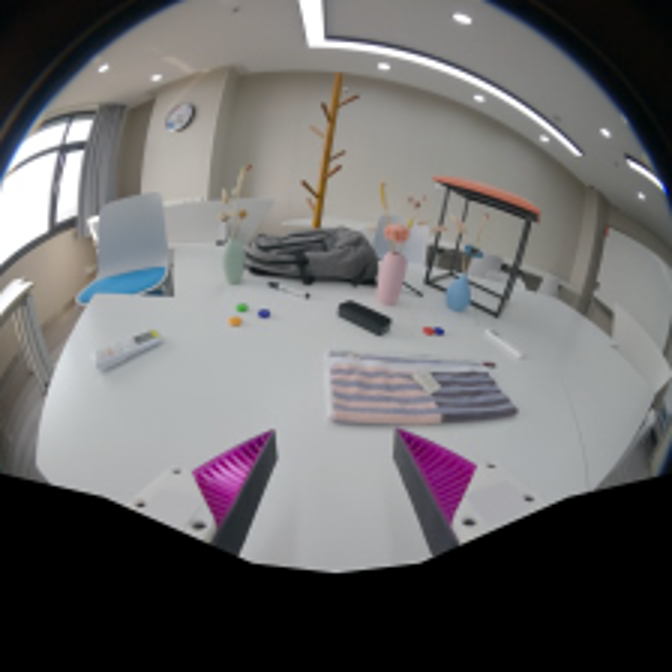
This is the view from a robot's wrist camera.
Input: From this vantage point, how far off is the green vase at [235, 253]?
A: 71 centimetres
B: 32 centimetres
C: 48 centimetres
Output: A
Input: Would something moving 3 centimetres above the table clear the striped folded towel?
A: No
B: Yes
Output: B
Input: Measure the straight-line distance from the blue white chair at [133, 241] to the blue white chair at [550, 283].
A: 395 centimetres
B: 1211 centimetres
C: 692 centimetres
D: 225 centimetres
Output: A
